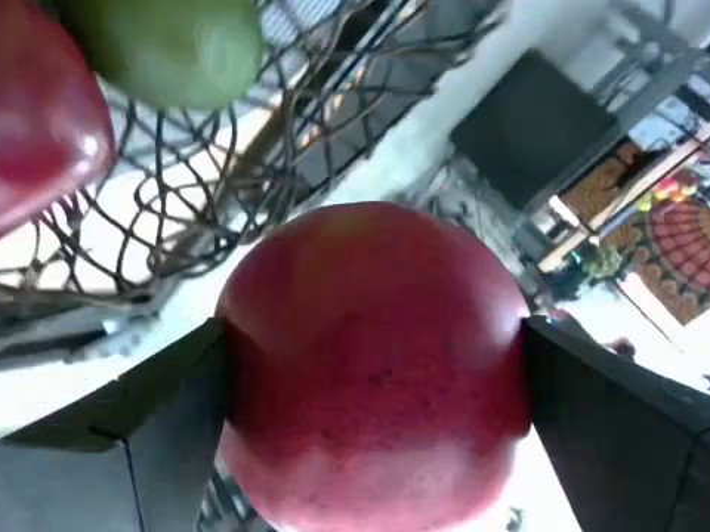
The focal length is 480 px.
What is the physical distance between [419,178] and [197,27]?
2543 millimetres

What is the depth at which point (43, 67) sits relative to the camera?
14.5 centimetres

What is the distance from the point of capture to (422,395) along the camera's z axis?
8.5 cm

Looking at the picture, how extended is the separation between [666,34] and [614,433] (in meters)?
2.942

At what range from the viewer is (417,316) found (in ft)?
0.289

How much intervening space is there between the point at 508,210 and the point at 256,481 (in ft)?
8.351

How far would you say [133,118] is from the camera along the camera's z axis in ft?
0.749

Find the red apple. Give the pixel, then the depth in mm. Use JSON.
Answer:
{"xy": [374, 355], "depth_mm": 86}

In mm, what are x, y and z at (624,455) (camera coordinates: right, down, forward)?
(40, 29, 73)

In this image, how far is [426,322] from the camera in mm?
88

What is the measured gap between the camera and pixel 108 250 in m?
0.335

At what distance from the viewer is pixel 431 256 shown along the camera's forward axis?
0.095m

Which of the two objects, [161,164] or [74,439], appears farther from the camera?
[161,164]

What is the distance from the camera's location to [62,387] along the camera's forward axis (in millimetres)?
436

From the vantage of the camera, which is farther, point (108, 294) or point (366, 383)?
point (108, 294)

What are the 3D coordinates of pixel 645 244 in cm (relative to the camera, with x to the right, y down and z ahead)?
(186.9, -13.9, 313.4)

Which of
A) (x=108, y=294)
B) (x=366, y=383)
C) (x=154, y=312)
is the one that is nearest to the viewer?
(x=366, y=383)

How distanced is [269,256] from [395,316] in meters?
0.030
